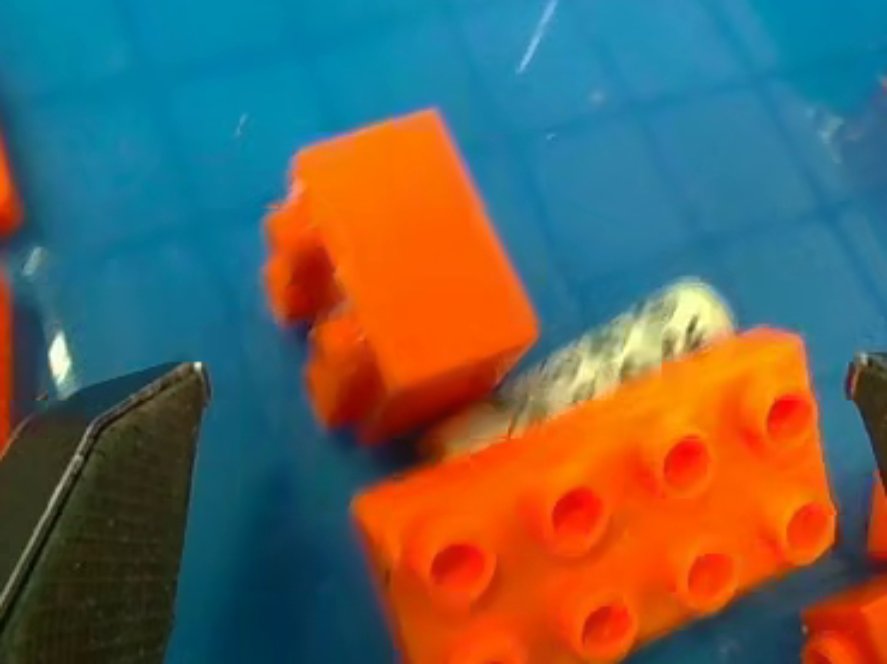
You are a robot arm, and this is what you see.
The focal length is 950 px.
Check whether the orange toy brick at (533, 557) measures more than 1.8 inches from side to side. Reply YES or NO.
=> NO
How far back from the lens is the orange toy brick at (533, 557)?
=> Approx. 11.1 centimeters
